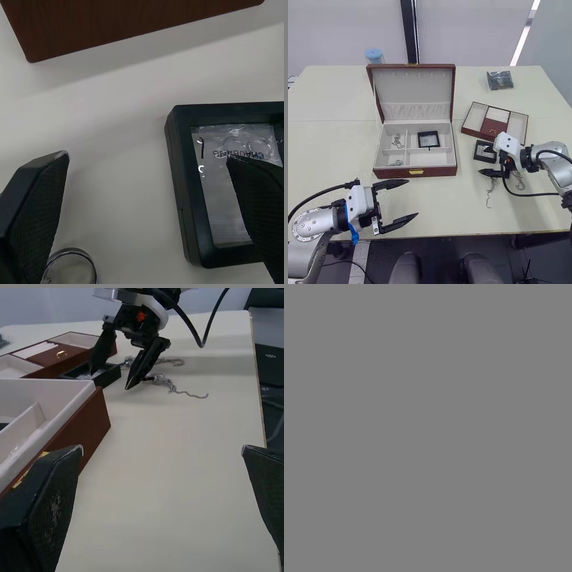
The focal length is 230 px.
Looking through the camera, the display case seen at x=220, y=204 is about 10.6 centimetres away.
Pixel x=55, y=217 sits 8.3 centimetres from the camera.
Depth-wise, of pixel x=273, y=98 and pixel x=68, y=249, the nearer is pixel x=68, y=249.
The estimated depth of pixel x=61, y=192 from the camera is 9.1 centimetres.
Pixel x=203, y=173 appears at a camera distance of 10.9 centimetres.
